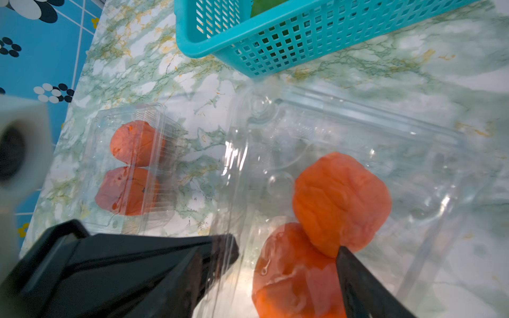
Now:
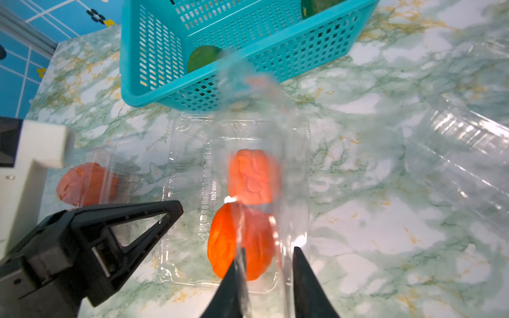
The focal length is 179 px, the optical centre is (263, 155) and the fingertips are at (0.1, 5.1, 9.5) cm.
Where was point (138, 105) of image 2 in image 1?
[195, 55]
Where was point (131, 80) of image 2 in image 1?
[187, 23]
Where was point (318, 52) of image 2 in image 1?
out of view
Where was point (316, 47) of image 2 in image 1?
out of view
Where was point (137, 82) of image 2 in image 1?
[194, 26]
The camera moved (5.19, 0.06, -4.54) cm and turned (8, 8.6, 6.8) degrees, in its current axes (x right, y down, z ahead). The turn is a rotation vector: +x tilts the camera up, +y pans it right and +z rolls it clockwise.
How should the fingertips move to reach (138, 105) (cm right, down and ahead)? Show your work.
Same point in image 1: (195, 55)
Lens distortion: small, but non-square pixels can throw off triangulation
Depth by eye: about 21.7 cm
Right of the camera: about -15.3 cm
Down from the camera: about -5.7 cm
From the fingertips = (right, down, depth) - fingertips = (-15.3, -5.7, 21.7) - (0.1, 5.1, 9.5) = (-15.4, -10.8, 12.2) cm
Would closing now pinch that exact spot? no
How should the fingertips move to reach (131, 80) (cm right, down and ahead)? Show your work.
Same point in image 1: (187, 23)
Lens distortion: small, but non-square pixels can throw off triangulation
Depth by eye: about 23.4 cm
Right of the camera: about -17.5 cm
Down from the camera: about -9.3 cm
From the fingertips = (right, down, depth) - fingertips = (-17.5, -9.3, 23.4) - (0.1, 5.1, 9.5) = (-17.6, -14.4, 13.9) cm
Would closing now pinch that exact spot? no
